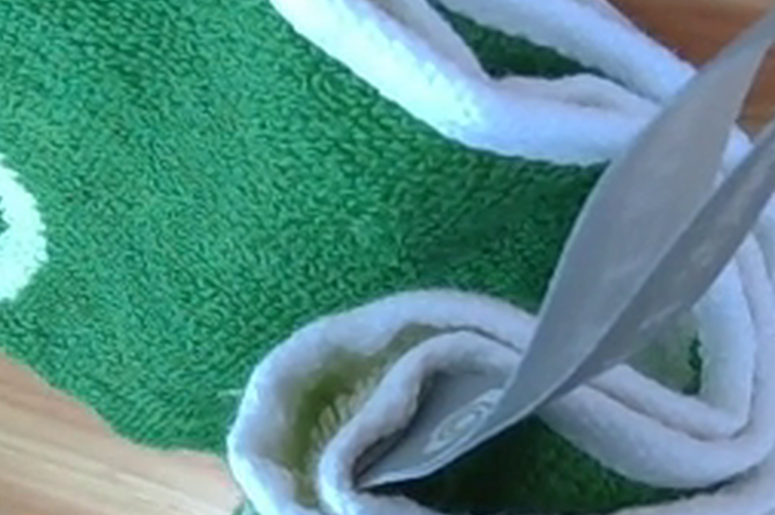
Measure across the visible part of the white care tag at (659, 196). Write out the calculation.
Real size ≈ 1.3 cm
Opposite edges: (617, 161), (730, 255)
Size in the image = √((730 - 617)² + (255 - 161)²) = 147 px
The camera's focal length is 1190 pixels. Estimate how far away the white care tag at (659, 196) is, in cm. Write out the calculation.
Distance from the camera = focal length · real size / size in the image = 1190 · 1.3 / 147 = 10.5 cm
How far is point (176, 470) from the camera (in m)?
0.287
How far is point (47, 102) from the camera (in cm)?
13.3
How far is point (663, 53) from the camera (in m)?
0.109
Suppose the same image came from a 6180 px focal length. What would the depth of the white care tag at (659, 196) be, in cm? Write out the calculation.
Distance from the camera = focal length · real size / size in the image = 6180 · 1.3 / 147 = 54.7 cm
